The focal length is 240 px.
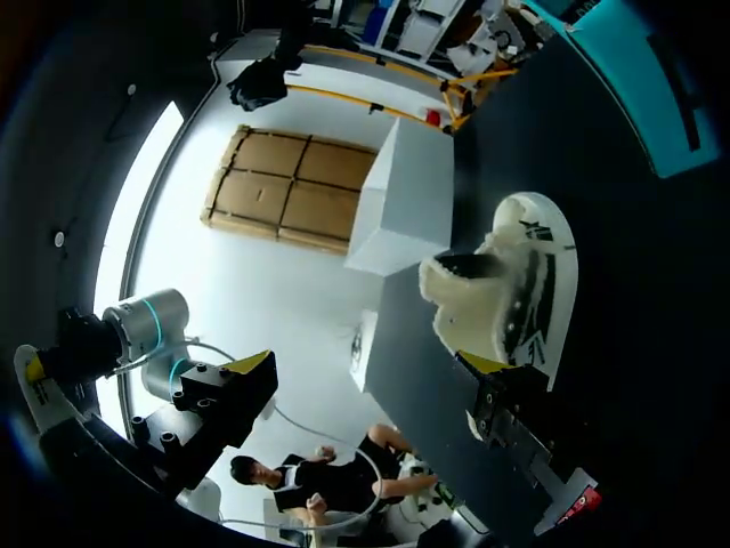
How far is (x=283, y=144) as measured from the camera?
4.869 feet

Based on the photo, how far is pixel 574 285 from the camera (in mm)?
158

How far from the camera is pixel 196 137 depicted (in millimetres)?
1460

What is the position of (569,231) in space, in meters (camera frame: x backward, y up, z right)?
(-0.167, 0.038, 0.193)

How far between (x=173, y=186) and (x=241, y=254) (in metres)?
0.900

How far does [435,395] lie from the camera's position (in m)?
0.352

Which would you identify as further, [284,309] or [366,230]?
[284,309]

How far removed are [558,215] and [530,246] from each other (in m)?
0.059

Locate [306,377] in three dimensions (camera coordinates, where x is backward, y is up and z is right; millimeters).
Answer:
(-1443, -694, -396)

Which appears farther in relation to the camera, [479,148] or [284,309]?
[284,309]

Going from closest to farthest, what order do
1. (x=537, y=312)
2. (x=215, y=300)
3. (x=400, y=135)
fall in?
(x=537, y=312)
(x=400, y=135)
(x=215, y=300)

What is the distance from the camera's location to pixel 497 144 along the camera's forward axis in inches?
12.60

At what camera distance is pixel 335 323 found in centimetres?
153.2

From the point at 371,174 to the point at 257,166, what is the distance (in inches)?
44.42

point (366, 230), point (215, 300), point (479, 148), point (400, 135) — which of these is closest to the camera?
point (479, 148)

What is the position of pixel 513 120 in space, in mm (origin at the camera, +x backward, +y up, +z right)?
(-276, 241, 235)

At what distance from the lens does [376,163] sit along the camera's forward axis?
65.1 cm

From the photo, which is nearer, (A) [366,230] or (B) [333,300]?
(A) [366,230]

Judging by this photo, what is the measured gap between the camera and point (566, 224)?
0.170 metres

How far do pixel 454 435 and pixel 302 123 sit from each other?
2078mm

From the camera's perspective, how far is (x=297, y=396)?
4.616 feet

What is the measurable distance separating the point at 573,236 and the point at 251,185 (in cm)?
165.9

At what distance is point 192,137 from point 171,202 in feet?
2.108
